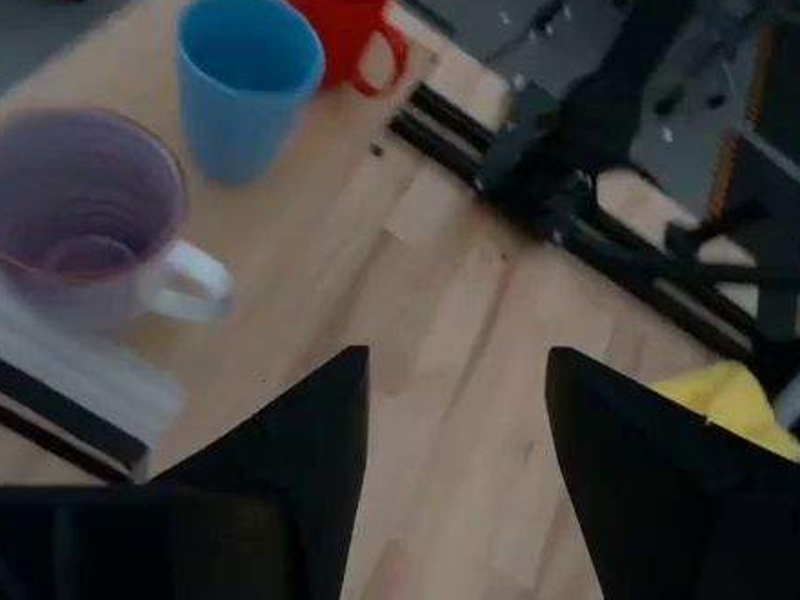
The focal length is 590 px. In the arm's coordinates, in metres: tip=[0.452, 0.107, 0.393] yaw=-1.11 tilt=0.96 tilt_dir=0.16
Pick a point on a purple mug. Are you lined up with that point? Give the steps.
Purple mug: at (75, 210)
Going straight down, the gripper lands at: (222, 571)
Gap right in the image ≈ -0.113 m
Gap up in the image ≈ 0.128 m
Image right, in the arm's axes = (cos(yaw), sin(yaw)) = (cos(-1.11), sin(-1.11)) = (0.445, -0.896)
Image up, in the arm's axes = (-sin(yaw), cos(yaw)) = (0.896, 0.445)
Move = gap right × image right + gap up × image up = -0.113 × (0.445, -0.896) + 0.128 × (0.896, 0.445) = (0.064, 0.158) m
Target = tip + move = (0.452, 0.107) + (0.064, 0.158) = (0.516, 0.265) m
Distance to move = √(0.064² + 0.158²) = 0.170 m
Lined up (within 0.02 m)? 0.170 ≥ 0.02, so no
